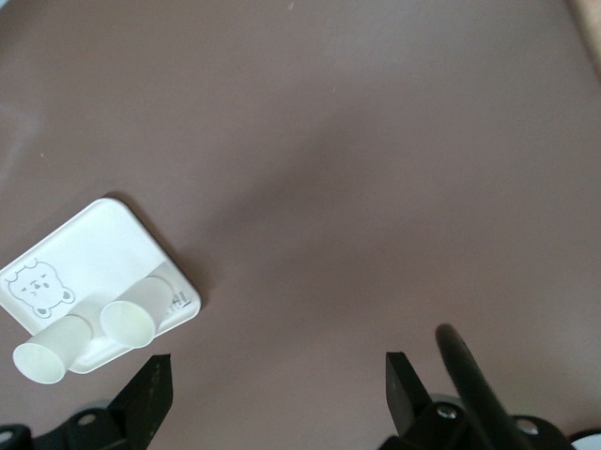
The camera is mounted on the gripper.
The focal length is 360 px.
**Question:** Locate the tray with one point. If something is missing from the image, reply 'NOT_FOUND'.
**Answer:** x=74, y=259

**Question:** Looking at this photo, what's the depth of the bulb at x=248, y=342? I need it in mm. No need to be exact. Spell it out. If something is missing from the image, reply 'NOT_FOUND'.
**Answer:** NOT_FOUND

